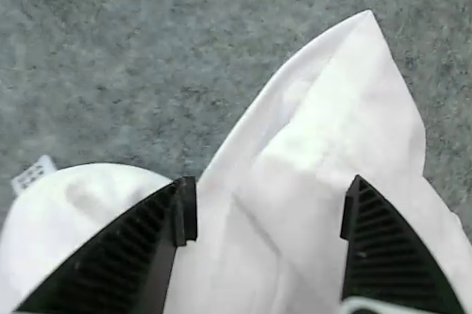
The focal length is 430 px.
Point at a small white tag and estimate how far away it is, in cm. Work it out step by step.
Location: (32, 174)
Edges: (12, 187), (52, 161)
Span in pixels = √((52 - 12)² + (187 - 161)²) = 48 px
Real span ≈ 1.6 cm
Distance from the camera = focal length · real span / span in pixels = 430 · 1.6 / 48 = 14.3 cm
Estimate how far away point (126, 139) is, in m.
0.15
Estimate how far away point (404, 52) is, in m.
0.17
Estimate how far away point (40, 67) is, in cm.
14.6
